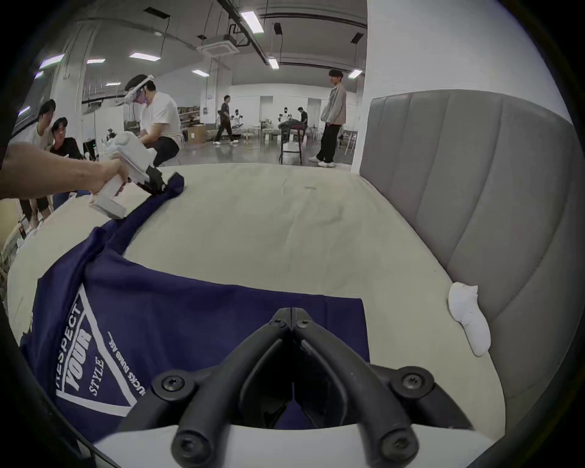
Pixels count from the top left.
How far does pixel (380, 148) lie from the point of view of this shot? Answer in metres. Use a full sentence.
From the viewpoint of this photo, pixel (380, 148) is 0.547 metres away.
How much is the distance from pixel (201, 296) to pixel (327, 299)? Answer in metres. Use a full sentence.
distance from pixel (201, 296) to pixel (327, 299) is roughly 0.154 metres
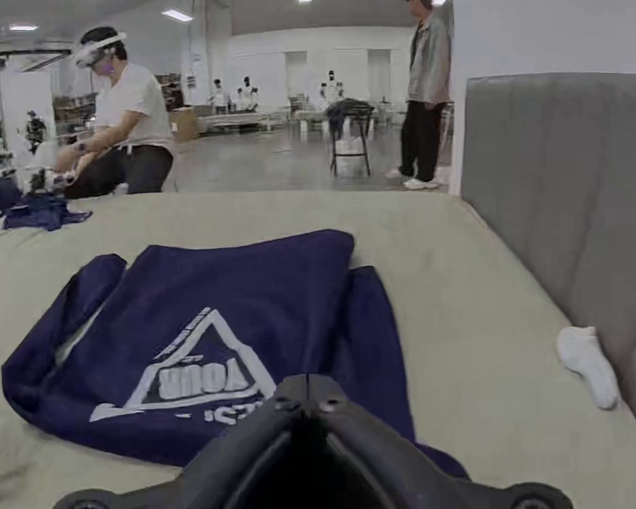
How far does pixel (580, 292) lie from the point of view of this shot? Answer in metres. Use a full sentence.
From the viewpoint of this photo, pixel (580, 292) is 0.385 metres away.
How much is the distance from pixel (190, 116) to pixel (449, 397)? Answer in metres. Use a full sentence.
distance from pixel (190, 116) to pixel (449, 397) is roughly 8.223 metres
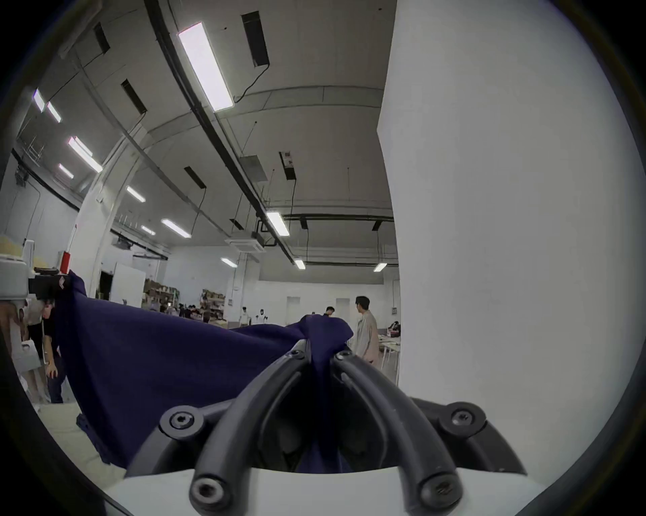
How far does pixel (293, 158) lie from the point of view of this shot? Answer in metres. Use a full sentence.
From the viewpoint of this photo, pixel (293, 158) is 4.736 metres away.
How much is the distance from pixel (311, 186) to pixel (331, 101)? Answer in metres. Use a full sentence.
distance from pixel (311, 186) to pixel (331, 101) is roughly 3.084 metres
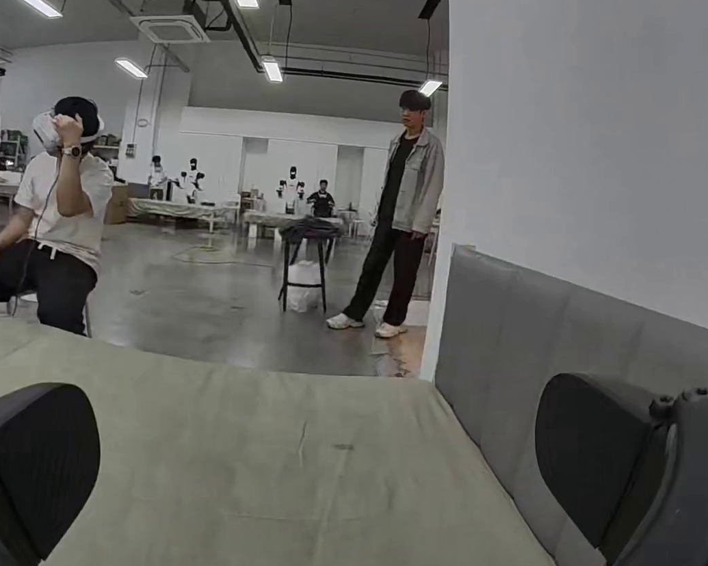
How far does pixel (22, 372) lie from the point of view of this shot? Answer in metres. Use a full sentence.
From the viewpoint of this photo, pixel (22, 372) is 0.685 metres away.
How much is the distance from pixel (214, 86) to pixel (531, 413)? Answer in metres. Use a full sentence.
distance from pixel (214, 86) to pixel (531, 413) is roughly 9.207 metres
